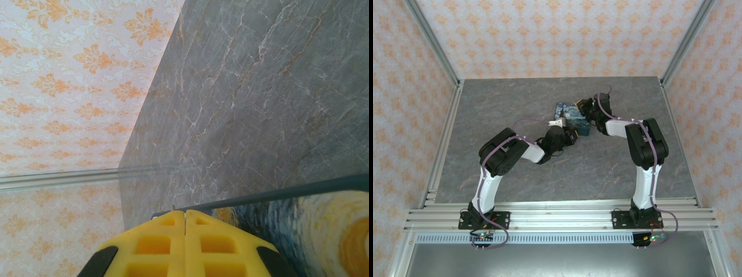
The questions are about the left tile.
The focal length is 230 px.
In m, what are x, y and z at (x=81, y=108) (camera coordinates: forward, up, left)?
(0.443, 0.055, 0.208)

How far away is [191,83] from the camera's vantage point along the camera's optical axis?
271mm

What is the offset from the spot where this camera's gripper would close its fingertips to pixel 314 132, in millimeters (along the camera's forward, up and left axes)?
(42, 37, -76)

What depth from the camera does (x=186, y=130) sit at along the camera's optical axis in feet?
0.943

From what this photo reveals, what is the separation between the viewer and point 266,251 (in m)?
0.062

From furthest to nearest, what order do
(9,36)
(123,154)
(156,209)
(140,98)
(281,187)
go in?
(123,154) > (140,98) > (156,209) > (9,36) > (281,187)

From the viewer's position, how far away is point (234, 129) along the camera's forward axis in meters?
0.202

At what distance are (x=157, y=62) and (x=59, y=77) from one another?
15.9cm

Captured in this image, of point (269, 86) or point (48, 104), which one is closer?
point (269, 86)

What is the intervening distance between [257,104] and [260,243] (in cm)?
12.8

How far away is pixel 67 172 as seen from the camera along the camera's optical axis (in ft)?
2.303

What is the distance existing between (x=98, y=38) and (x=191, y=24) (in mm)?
136

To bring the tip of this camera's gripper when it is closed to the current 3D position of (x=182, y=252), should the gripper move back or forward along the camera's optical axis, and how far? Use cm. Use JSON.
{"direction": "back", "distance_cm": 3.1}

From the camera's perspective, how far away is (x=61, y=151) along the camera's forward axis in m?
0.580

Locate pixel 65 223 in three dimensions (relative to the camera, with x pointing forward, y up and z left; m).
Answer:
(0.666, -0.257, 0.362)

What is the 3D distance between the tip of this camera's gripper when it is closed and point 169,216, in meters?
0.013

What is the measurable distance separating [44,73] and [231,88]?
302mm

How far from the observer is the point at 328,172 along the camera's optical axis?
128 millimetres

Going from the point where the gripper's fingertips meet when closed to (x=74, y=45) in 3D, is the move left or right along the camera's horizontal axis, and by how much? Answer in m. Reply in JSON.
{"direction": "left", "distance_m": 0.160}

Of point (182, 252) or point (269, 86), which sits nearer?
point (182, 252)

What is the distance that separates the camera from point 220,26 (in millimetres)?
216

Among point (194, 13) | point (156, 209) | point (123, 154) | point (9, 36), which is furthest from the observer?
point (123, 154)

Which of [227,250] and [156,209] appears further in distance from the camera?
[156,209]

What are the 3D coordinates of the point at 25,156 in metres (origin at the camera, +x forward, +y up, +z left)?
(0.564, -0.049, 0.407)

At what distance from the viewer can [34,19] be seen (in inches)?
10.70

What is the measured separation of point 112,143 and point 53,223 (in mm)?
306

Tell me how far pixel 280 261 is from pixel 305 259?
0.023m
